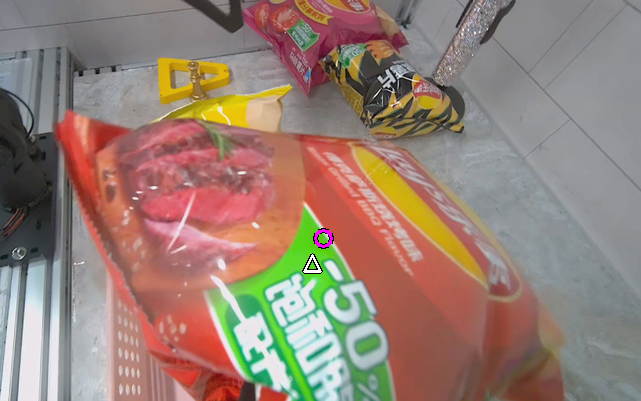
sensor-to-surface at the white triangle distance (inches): 4
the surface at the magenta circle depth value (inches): 4
